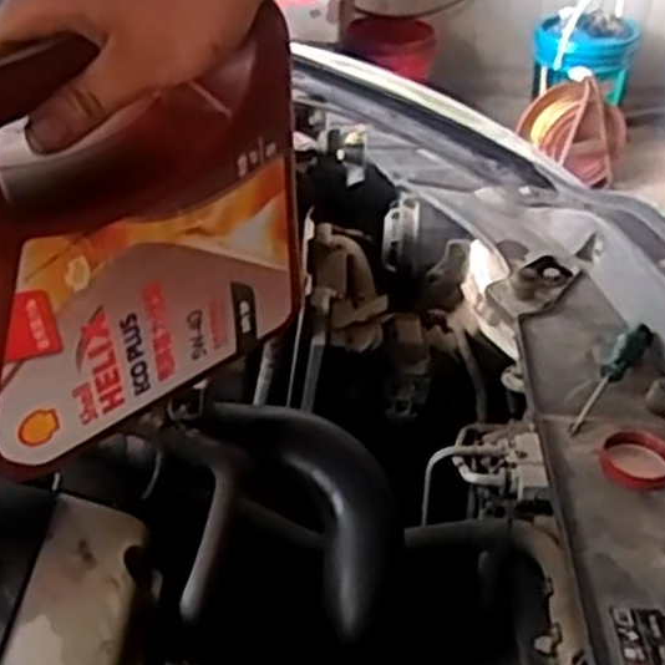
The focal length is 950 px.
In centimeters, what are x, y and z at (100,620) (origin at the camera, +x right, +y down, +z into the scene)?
(-13.2, 16.4, 52.5)

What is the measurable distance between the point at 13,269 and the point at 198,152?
0.12 meters

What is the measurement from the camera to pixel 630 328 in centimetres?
73.9

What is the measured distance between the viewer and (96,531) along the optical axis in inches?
22.47

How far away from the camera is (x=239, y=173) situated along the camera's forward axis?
20.61 inches

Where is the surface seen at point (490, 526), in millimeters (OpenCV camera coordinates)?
(121, 149, 733)

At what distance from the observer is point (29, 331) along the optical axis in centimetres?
47.9

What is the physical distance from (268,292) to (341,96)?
477 millimetres

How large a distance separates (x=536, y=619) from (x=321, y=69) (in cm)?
60.6

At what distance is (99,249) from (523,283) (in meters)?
0.40

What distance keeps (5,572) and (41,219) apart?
0.20m

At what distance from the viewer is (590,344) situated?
2.395 feet

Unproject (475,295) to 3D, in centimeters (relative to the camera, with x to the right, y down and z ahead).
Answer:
(12.5, -3.2, 85.7)

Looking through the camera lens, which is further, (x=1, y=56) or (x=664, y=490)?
(x=664, y=490)

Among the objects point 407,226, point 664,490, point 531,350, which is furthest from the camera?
point 407,226

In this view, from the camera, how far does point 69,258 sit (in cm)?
47.2

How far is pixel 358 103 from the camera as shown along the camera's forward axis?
100.8 centimetres

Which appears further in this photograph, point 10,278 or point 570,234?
point 570,234

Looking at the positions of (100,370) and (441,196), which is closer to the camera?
(100,370)

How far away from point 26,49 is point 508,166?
58.0cm

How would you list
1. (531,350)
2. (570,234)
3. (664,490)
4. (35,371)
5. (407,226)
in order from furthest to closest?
(407,226)
(570,234)
(531,350)
(664,490)
(35,371)

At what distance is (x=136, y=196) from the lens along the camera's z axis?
489 mm

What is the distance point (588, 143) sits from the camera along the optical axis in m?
2.81
